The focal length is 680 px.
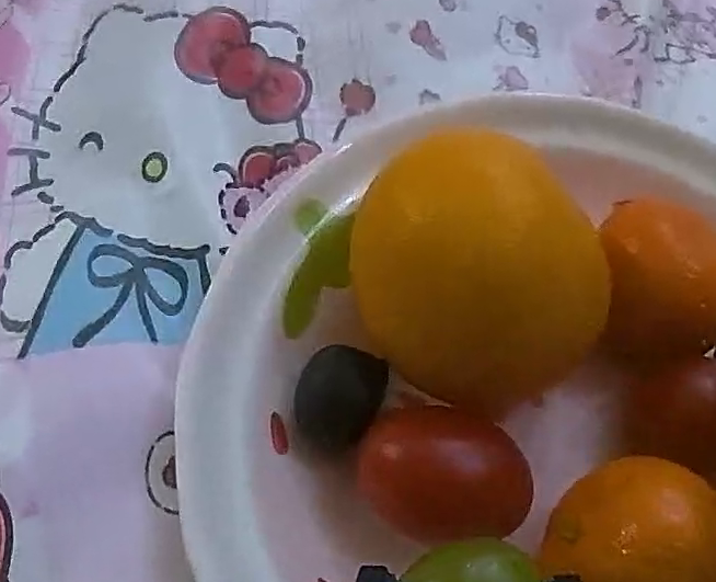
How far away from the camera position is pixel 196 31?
21.7 centimetres

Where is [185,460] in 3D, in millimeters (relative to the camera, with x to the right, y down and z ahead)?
(-36, 33, 131)

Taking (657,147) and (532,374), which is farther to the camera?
(657,147)

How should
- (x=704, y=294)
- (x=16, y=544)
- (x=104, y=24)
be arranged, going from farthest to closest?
(x=104, y=24) → (x=704, y=294) → (x=16, y=544)

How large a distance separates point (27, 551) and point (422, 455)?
0.300 ft

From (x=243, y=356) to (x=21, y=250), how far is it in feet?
0.248

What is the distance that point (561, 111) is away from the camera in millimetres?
191

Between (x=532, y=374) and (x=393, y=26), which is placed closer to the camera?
(x=532, y=374)

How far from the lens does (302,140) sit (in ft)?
0.661

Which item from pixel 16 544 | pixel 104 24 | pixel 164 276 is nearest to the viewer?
pixel 16 544

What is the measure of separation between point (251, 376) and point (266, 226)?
3.7 centimetres

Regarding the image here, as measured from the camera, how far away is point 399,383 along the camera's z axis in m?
0.149

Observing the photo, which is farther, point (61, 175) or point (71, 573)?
point (61, 175)

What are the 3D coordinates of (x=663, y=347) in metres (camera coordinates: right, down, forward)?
(0.076, 0.013, 0.157)

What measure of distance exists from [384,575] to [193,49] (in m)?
0.177

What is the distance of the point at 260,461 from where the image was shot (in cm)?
14.2

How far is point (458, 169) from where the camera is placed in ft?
0.437

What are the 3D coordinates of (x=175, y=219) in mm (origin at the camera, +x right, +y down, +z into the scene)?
(-50, -21, 182)

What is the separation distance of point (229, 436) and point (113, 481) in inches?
1.22

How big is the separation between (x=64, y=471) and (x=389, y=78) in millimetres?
151

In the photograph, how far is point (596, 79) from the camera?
217 mm

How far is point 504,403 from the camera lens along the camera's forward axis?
14.3cm

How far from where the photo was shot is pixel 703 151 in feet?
0.614
